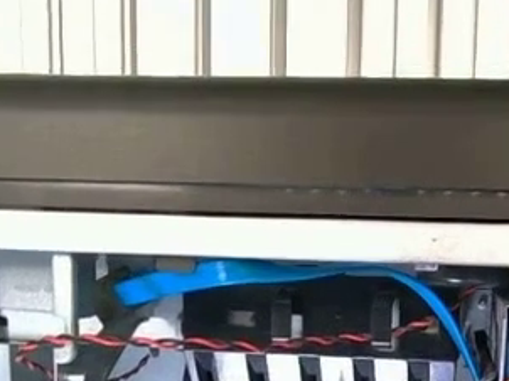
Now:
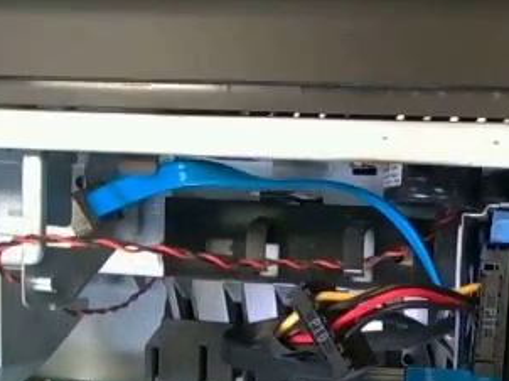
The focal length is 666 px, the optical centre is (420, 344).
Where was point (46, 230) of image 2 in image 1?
[78, 329]
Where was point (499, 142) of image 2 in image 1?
out of view
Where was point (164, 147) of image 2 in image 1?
[206, 249]
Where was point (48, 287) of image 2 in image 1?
out of view
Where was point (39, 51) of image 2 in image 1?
[71, 152]
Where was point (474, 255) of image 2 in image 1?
out of view
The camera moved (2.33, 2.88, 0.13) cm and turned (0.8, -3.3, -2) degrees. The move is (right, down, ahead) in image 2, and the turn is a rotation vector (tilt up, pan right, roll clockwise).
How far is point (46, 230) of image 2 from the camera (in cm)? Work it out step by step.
Match in image 1: (78, 329)
Lens distortion: small
Without the rotation = (78, 329) rotated by (-0.8, 3.3, 2) degrees = (126, 328)
Parallax in y = 328 - 230 = 98 px
Pixels from centre = 328 - 344 = -16 px
Depth = (focal length * move down - pixels from centre * move ahead) / parallax = (666 * 2.88 - (-16) * 0.13) / 98 = (1918.08 - (-2.08)) / 98 = 1920.16 / 98 = 19.6 cm
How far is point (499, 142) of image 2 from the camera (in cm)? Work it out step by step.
Match in image 1: out of view, so can't triangulate
Depth: about 16.6 cm
